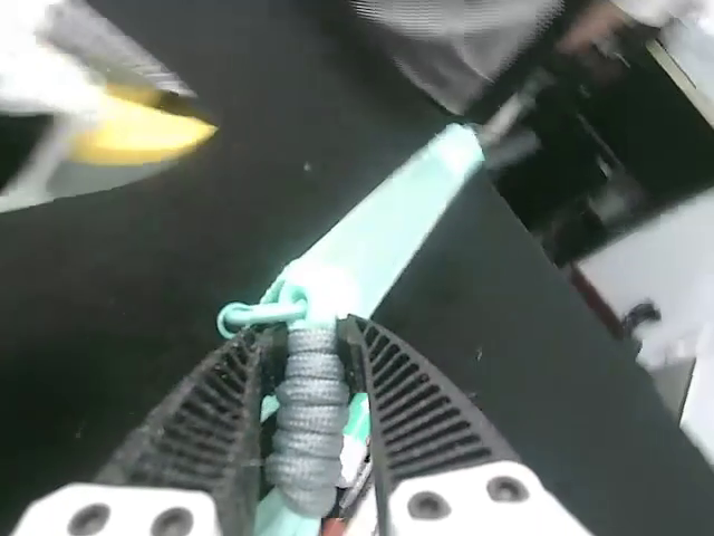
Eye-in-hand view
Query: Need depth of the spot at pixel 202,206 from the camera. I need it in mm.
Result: It's 322 mm away.
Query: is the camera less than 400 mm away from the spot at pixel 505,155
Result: no
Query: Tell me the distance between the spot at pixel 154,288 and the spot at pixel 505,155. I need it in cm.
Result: Around 81.5 cm, point to point.
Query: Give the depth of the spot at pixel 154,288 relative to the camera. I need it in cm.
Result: It's roughly 28.1 cm from the lens.
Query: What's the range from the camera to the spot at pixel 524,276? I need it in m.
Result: Approximately 0.455 m.
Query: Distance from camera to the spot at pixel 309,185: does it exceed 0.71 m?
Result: no
